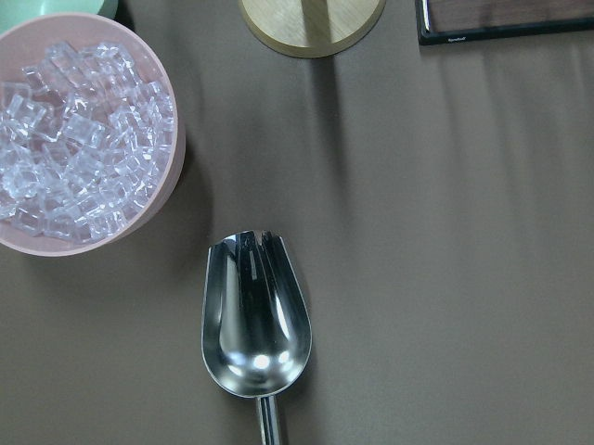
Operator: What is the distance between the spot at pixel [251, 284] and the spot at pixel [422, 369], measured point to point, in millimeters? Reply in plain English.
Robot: Taking depth into account, the spot at pixel [251, 284] and the spot at pixel [422, 369] are 175 mm apart.
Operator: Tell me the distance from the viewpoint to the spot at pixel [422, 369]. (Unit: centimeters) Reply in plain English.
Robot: Looking through the camera, the spot at pixel [422, 369] is about 39.3 cm away.
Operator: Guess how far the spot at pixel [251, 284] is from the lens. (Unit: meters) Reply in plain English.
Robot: In this image, the depth of the spot at pixel [251, 284] is roughly 0.393 m.
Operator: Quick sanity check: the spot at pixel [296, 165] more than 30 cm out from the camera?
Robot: yes
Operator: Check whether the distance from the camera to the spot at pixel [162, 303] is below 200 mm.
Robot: no
